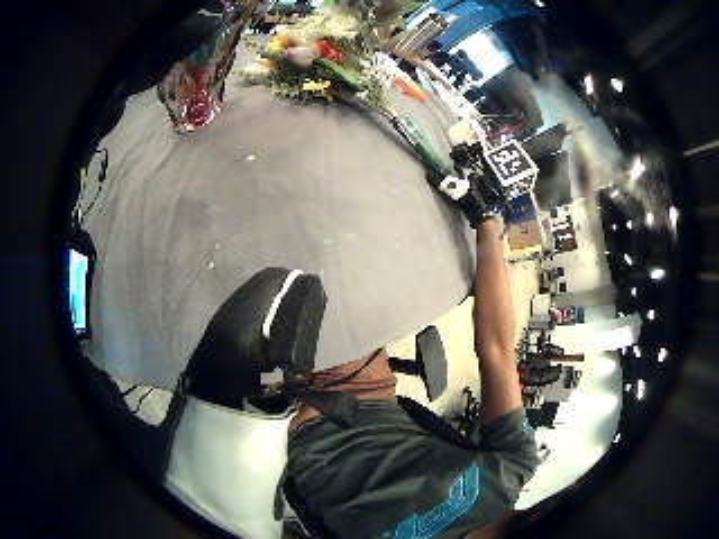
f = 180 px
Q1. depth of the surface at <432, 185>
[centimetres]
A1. The camera is separated from the surface at <432, 185> by 35.4 cm.

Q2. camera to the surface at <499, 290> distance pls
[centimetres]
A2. Measured from the camera, the surface at <499, 290> is 27.2 cm away.

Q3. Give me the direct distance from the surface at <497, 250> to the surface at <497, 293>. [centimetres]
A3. The Euclidean distance from the surface at <497, 250> to the surface at <497, 293> measures 8.8 cm.

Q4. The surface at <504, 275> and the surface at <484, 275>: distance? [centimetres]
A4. As the crow flies, the surface at <504, 275> to the surface at <484, 275> is 4.3 cm.

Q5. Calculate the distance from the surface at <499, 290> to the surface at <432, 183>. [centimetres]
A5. The surface at <432, 183> lies at a distance from the surface at <499, 290> of about 25.9 cm.

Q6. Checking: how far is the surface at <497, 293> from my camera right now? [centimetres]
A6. Measured from the camera, the surface at <497, 293> is 27.2 cm away.

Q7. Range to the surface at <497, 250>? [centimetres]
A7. The estimated depth of the surface at <497, 250> from the camera is 30.6 cm.

